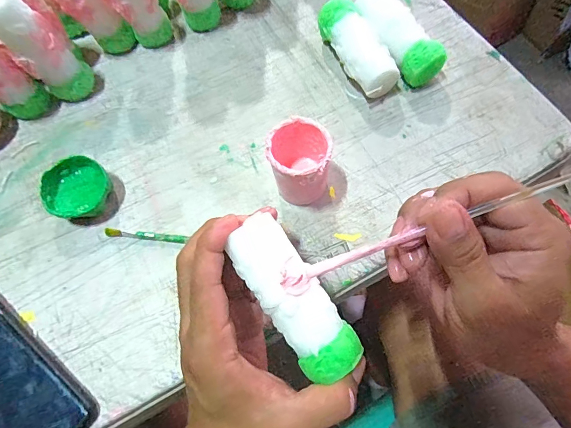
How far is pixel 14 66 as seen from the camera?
352 millimetres

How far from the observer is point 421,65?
13.47 inches

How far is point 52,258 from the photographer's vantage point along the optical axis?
1.080 ft

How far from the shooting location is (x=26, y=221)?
348 mm

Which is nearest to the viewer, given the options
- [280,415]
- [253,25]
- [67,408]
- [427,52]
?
[280,415]

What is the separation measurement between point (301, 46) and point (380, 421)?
1.752 ft

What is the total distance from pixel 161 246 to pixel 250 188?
0.092 metres

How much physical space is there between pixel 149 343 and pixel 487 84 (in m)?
0.401

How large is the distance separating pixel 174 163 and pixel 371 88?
201mm

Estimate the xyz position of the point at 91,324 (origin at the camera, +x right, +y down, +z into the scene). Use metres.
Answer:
(-0.154, 0.088, 0.306)

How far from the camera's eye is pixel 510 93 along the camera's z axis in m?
0.366

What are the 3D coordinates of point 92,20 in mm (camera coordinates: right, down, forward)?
(-189, -191, 377)

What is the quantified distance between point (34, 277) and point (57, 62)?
7.76 inches

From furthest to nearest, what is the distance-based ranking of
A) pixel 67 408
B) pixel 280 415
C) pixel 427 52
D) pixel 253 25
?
pixel 253 25, pixel 427 52, pixel 67 408, pixel 280 415

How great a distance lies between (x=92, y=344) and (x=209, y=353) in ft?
0.466

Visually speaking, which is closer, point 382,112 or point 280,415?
point 280,415

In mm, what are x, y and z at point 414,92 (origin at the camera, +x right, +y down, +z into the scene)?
(133, -125, 373)

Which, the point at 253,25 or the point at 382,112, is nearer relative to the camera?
the point at 382,112

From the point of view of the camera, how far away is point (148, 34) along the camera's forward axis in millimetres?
403

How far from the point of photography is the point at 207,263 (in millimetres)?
219

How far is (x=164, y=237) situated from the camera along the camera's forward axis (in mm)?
328

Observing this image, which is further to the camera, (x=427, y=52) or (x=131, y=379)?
(x=427, y=52)

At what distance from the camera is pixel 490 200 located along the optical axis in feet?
0.619
